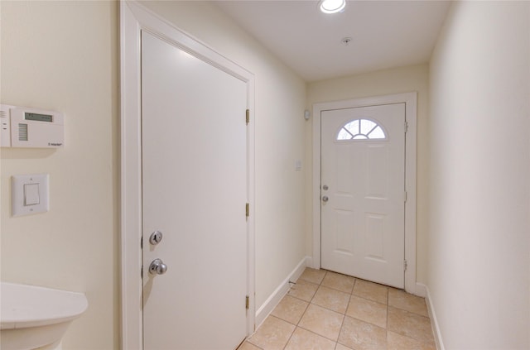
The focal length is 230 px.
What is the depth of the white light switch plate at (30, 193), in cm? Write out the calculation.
Edges: (30, 174), (30, 214)
True span ≈ 12.6 cm
Span in the image = 214 − 174 = 40 px
Depth = focal length × true span / span in the image = 230 × 12.6 / 40 = 72.5 cm
